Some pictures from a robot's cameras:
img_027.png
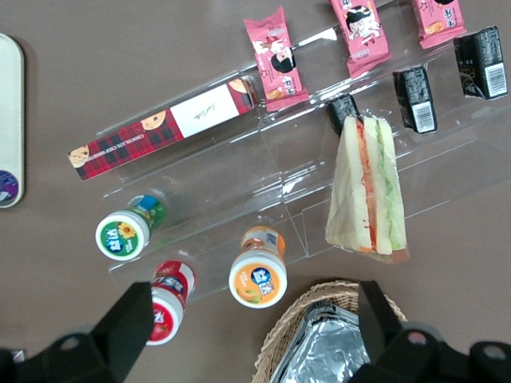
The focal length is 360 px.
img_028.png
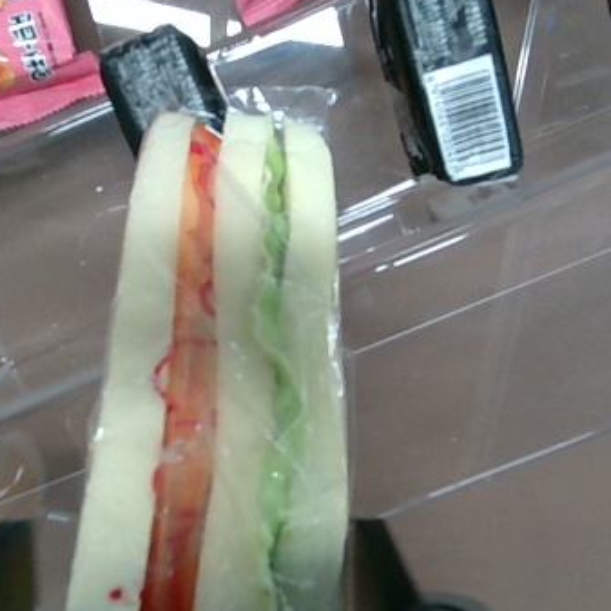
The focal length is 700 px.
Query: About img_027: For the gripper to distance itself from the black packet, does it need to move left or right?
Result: left
